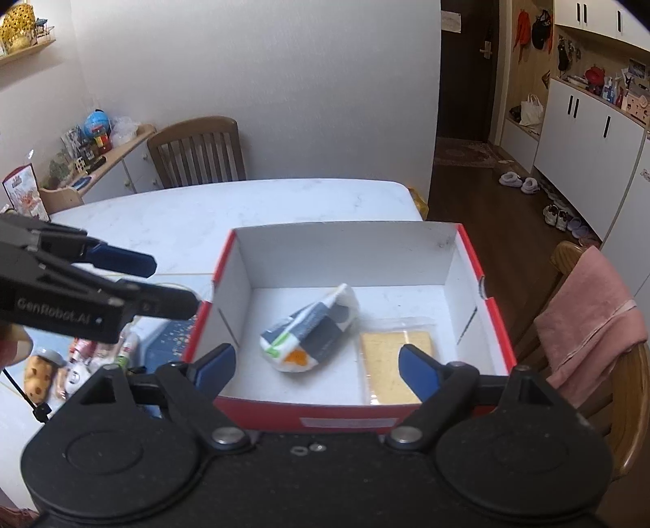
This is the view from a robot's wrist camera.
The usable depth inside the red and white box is 10 cm.
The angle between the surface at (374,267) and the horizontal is 88°.
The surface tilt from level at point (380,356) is 1°.
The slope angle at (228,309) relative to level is 90°.
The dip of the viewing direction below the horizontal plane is 44°.
